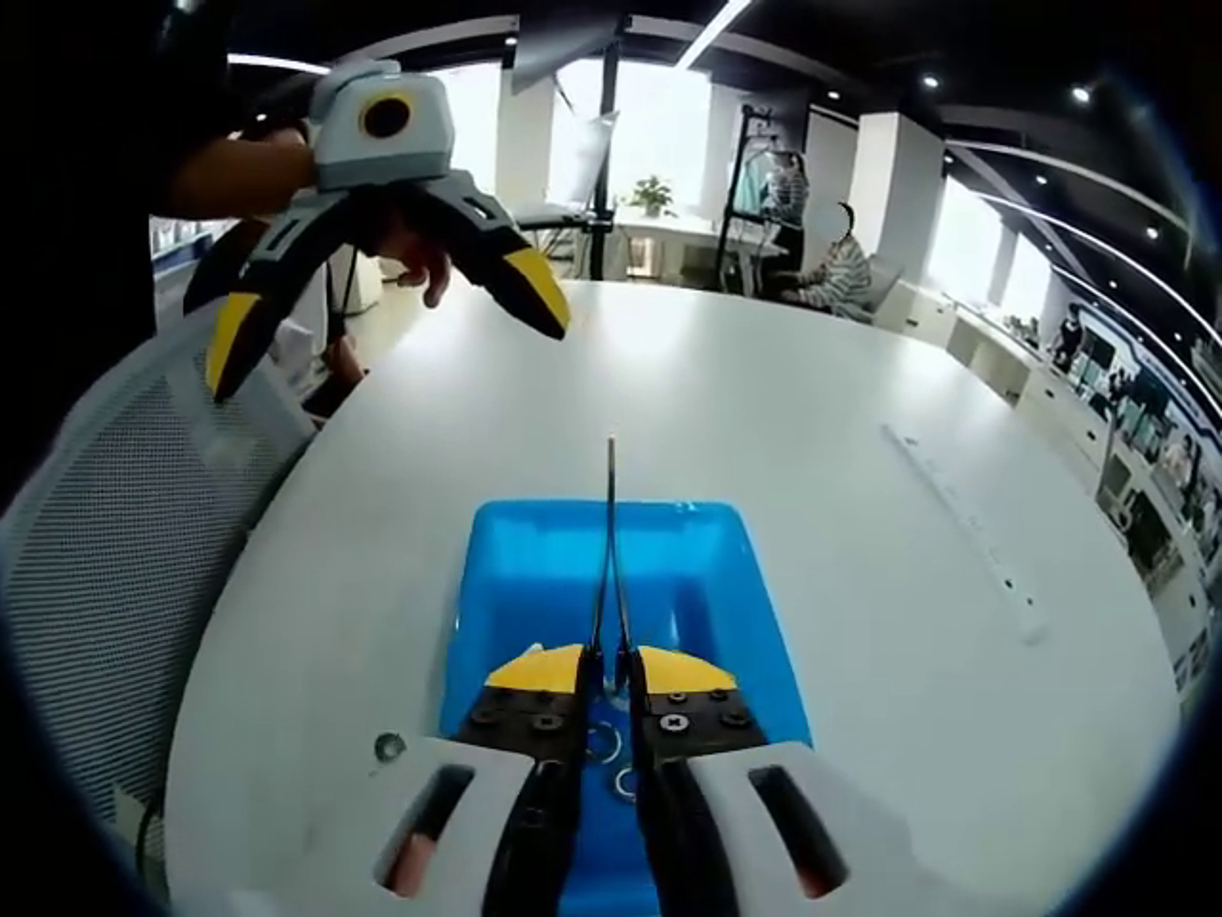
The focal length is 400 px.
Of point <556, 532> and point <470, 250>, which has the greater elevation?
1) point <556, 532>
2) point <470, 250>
2
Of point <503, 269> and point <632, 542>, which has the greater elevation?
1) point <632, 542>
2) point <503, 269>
2
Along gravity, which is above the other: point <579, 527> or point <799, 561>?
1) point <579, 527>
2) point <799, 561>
1
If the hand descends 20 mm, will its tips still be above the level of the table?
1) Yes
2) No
1
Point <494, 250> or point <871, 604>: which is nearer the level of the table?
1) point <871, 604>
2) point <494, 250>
1
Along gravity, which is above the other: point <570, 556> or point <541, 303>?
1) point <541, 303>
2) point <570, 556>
1
